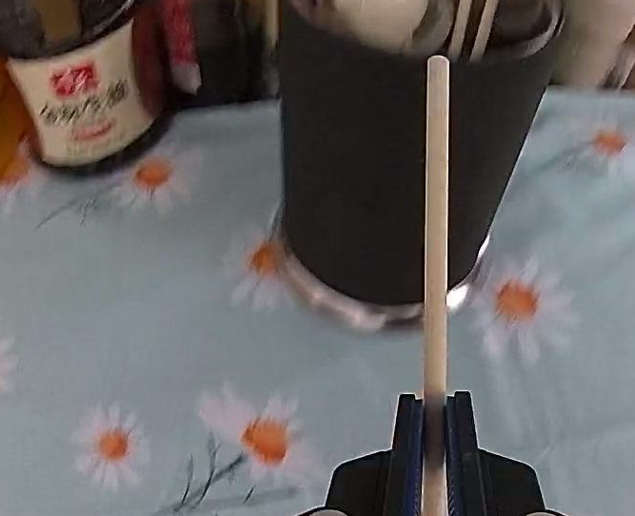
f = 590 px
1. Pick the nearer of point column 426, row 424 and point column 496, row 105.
Point column 426, row 424 is nearer.
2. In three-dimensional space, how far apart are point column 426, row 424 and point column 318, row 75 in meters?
They're about 0.119 meters apart.
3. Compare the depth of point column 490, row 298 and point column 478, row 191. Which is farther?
The farther one is point column 490, row 298.
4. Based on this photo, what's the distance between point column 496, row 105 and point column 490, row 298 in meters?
Close to 0.144 meters.
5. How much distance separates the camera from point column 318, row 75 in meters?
Around 0.188 meters.
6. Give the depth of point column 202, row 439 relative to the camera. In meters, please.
Its depth is about 0.263 meters.
